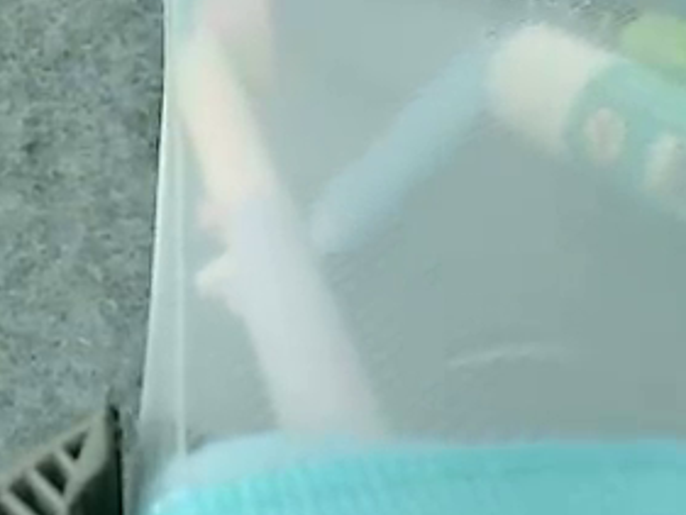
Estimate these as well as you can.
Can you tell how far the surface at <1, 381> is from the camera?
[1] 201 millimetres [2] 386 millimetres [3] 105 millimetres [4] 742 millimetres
[1]
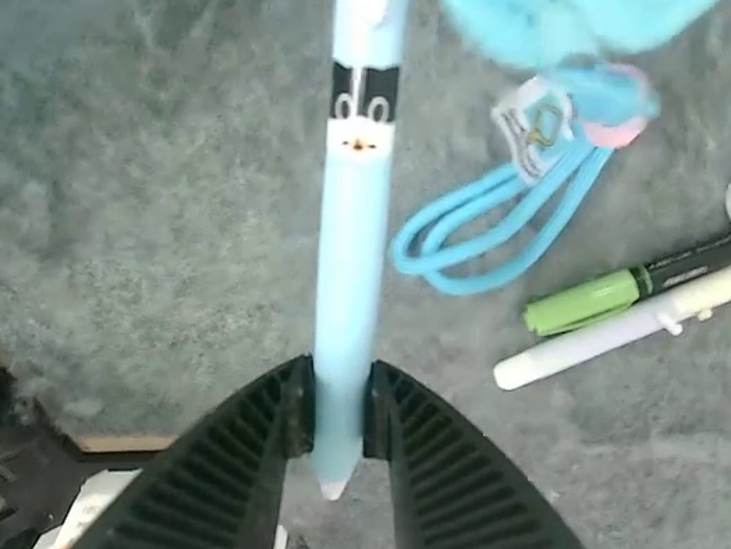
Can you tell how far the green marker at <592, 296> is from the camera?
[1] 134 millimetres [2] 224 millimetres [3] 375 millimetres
[2]
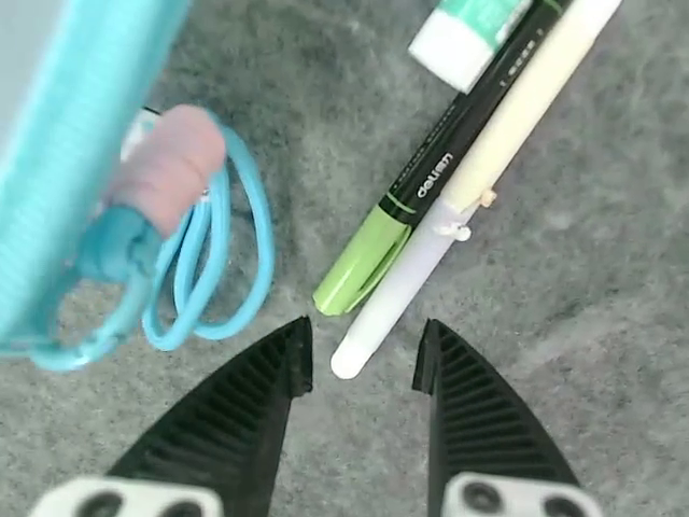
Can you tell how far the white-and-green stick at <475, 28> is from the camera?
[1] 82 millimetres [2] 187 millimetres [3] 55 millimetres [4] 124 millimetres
[4]
